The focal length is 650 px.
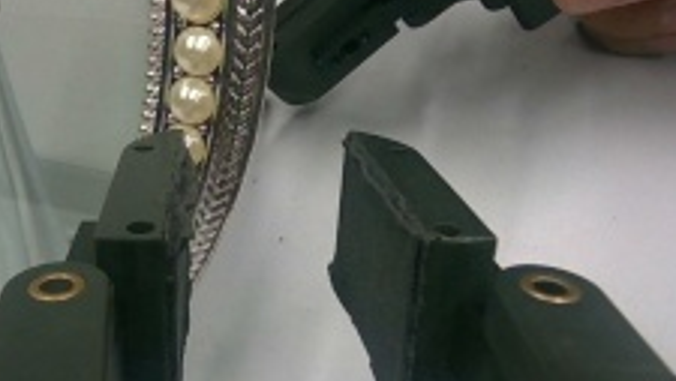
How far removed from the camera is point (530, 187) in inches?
7.82

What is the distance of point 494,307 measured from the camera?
0.08 m

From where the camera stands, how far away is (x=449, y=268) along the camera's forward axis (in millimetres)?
82

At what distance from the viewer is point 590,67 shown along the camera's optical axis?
0.24m

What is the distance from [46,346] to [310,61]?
0.14 m

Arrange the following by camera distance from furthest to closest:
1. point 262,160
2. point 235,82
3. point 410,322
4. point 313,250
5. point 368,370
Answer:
point 262,160
point 313,250
point 368,370
point 235,82
point 410,322

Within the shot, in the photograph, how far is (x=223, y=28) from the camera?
0.11m

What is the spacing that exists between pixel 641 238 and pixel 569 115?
49 mm

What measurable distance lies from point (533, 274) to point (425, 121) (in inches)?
5.34

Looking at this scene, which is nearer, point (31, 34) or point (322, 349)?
point (31, 34)

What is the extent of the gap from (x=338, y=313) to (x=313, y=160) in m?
0.05

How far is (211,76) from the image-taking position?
0.11m

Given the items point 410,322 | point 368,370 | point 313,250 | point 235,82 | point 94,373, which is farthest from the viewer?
point 313,250

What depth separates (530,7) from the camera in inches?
7.41

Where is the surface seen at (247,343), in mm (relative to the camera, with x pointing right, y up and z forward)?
(-22, -38, 158)

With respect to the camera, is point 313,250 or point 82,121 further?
point 313,250

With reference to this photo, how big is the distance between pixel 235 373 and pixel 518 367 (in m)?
0.09

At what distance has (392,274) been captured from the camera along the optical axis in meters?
0.09

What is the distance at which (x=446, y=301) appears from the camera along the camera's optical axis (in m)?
0.08

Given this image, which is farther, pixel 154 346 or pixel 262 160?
pixel 262 160

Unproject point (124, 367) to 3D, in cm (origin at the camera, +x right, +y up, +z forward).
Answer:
(-2.7, -2.2, 7.8)

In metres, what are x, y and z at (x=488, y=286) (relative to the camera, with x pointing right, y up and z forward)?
(0.018, -0.012, 0.083)

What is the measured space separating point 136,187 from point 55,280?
19mm
